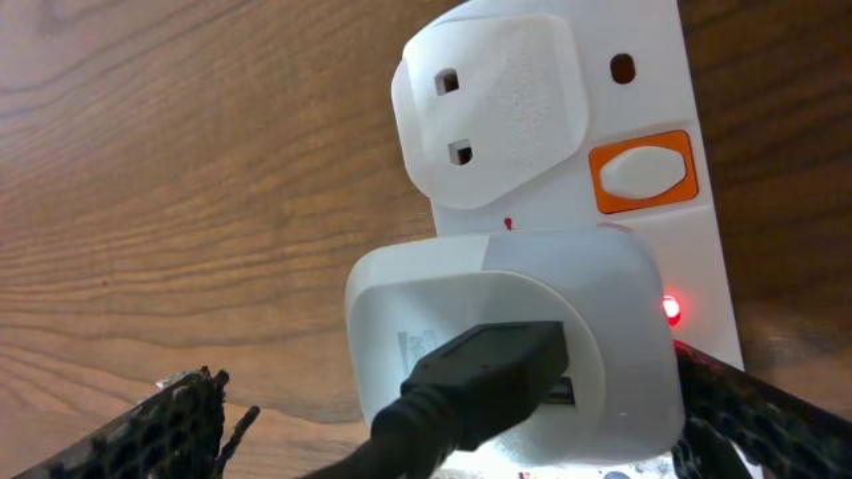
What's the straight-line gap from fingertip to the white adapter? Around 3.7 cm.
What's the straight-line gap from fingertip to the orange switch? Around 6.9 cm.
